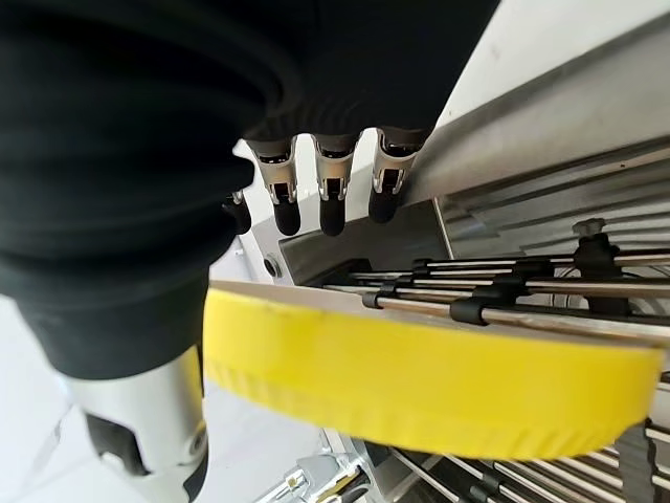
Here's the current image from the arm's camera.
What's the camera depth reading for point 108,356?
Answer: About 2.5 inches.
Does point 426,97 sit beyond the 2 inches mark from the camera? (Y/N)
Answer: Y.
In the actual world, point 400,117 is how far from point 532,259?
Answer: About 3.8 inches.
Find out if point 532,259 is farther than 8 inches from the camera
(Y/N)
Answer: N.
